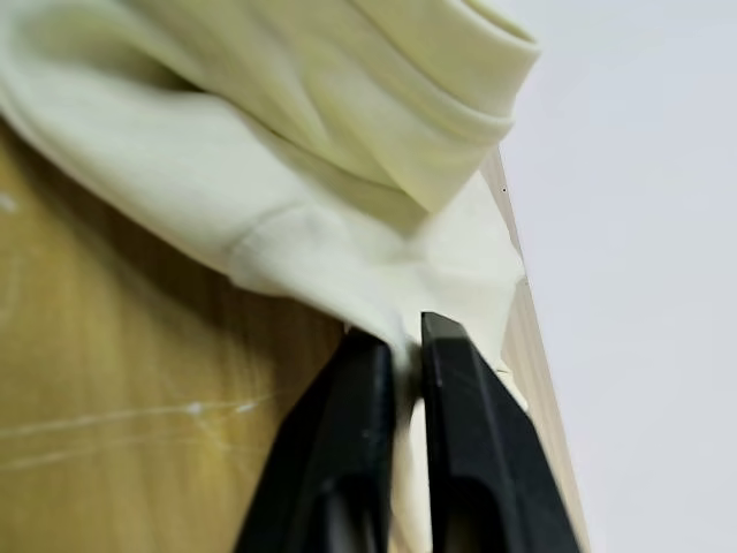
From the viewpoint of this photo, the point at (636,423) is 49 centimeters away.
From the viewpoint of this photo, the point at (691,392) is 47 centimeters away.
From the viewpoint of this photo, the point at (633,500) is 49 centimeters away.
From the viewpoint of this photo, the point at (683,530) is 47 centimeters away.
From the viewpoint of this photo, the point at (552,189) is 55 centimeters away.
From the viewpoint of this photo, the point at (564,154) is 55 centimeters away.
